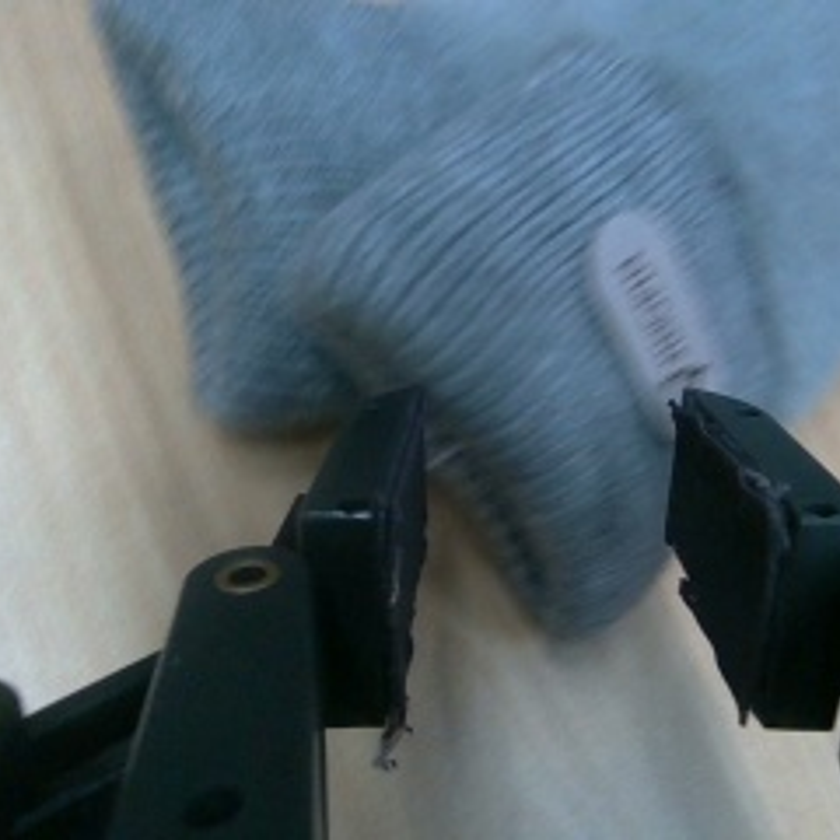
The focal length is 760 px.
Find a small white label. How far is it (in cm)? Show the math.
Location: (649, 306)
Endpoints: (611, 223), (685, 386)
Apparent size = √((685 - 611)² + (386 - 223)²) = 179 px
True size ≈ 2.4 cm
Depth = focal length · true size / apparent size = 760 · 2.4 / 179 = 10.2 cm
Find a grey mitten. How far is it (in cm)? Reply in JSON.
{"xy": [488, 257], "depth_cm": 9.0}
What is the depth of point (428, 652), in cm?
13.2
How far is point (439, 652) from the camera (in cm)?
13.3
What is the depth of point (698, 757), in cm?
14.4
